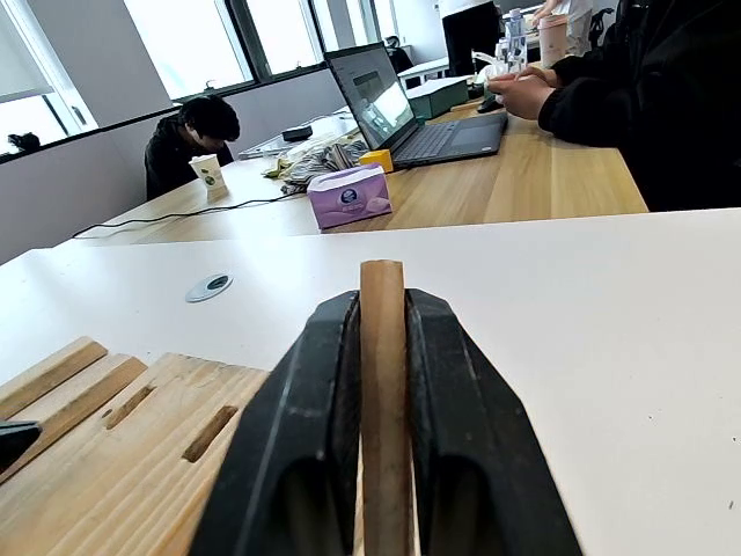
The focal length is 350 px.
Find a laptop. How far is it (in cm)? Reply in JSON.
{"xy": [364, 72], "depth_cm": 81.5}
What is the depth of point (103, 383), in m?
0.305
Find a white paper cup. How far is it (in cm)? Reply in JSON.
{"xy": [554, 26], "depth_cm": 105.2}
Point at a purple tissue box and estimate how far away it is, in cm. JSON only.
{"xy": [345, 196], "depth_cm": 54.0}
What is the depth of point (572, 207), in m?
0.439
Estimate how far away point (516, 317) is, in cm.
27.4
